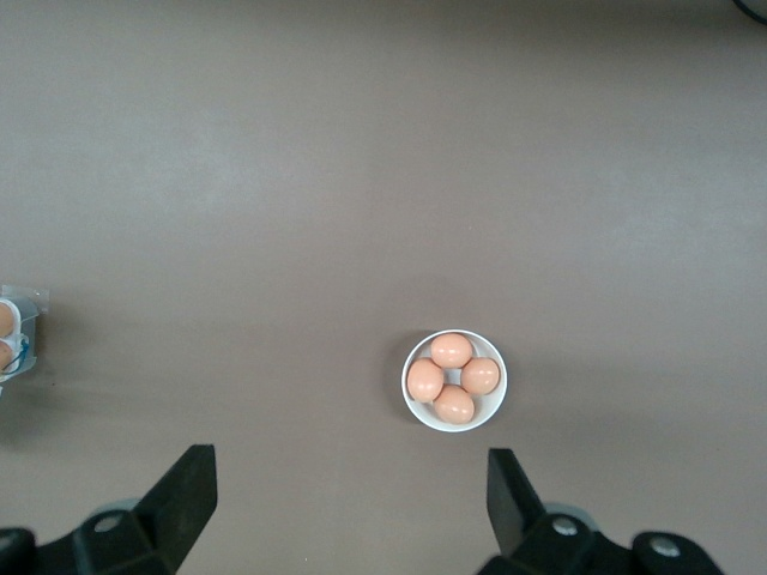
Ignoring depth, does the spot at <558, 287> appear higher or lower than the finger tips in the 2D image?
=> Higher.
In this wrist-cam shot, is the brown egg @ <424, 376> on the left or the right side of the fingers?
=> right
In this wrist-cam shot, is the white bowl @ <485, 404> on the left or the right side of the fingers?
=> right
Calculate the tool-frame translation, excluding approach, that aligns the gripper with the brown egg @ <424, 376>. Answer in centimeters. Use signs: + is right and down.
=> 5.7, 7.8
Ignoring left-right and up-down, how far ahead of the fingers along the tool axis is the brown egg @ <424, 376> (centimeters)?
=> 34.6
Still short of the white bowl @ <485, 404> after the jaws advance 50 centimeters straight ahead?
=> No.
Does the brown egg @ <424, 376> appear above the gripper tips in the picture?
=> Yes.
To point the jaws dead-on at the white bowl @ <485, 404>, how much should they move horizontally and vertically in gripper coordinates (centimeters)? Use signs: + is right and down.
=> 12.9, 11.5
